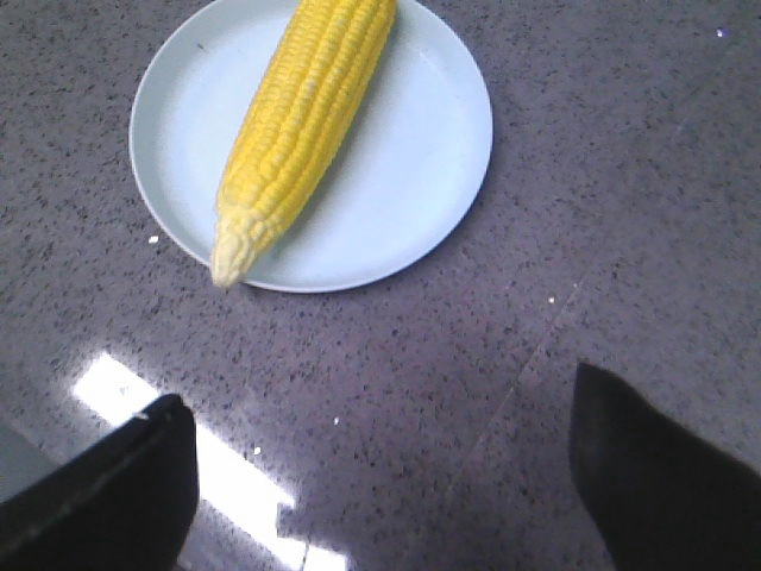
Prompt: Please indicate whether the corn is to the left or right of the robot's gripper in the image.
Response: left

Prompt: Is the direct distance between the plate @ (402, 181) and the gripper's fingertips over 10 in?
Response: nope

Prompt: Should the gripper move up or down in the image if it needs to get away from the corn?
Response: down

